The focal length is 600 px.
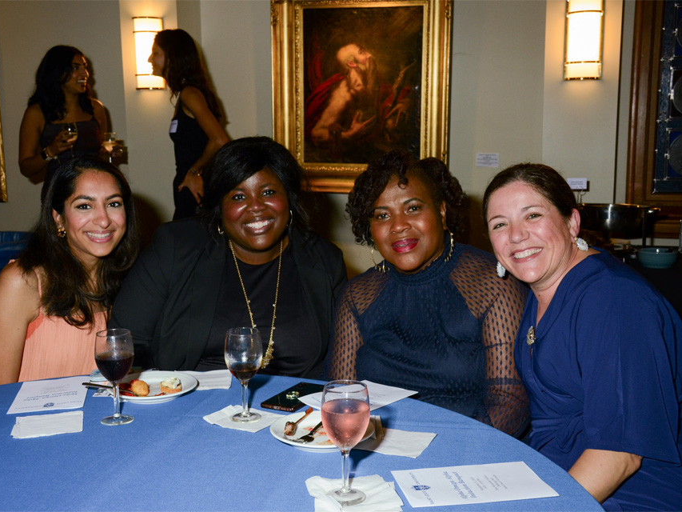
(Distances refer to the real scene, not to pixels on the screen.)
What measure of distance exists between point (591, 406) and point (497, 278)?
649 mm

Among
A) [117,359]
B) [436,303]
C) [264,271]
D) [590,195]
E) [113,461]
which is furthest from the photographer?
[590,195]

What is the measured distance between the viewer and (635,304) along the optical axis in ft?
4.66

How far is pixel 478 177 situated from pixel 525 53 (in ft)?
3.70

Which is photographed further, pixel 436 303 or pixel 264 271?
pixel 264 271

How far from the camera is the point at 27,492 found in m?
1.11

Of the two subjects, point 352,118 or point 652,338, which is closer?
point 652,338

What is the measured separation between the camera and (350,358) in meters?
2.17

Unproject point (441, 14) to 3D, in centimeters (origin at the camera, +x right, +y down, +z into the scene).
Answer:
(88, -210, 527)

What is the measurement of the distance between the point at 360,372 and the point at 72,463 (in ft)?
3.56

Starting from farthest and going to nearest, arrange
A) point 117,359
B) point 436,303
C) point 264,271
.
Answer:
1. point 264,271
2. point 436,303
3. point 117,359

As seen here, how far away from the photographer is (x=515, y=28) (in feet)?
17.2

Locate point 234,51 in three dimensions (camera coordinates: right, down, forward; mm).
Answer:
(-1000, -1922, 5683)

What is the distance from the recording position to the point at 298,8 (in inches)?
217

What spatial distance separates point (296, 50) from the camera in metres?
5.57

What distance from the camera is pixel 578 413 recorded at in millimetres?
1544

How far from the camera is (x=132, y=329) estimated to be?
2199mm

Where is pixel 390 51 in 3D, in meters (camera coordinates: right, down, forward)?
(0.44, -1.83, 5.40)

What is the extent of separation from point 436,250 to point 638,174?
399cm

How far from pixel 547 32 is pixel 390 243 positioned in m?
3.80

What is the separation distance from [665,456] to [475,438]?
439mm

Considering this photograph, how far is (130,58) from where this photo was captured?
509 cm

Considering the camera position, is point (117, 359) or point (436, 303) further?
point (436, 303)
